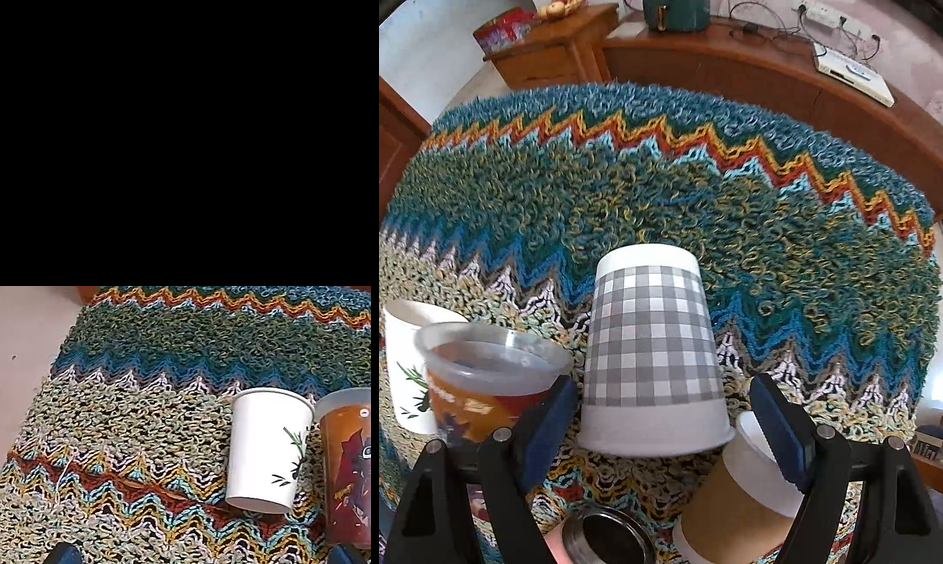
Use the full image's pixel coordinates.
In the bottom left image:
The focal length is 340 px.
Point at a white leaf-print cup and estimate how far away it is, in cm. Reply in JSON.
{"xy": [269, 450], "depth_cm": 24.3}
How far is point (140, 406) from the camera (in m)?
0.347
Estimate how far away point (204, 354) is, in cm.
36.9
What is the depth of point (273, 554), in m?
0.268
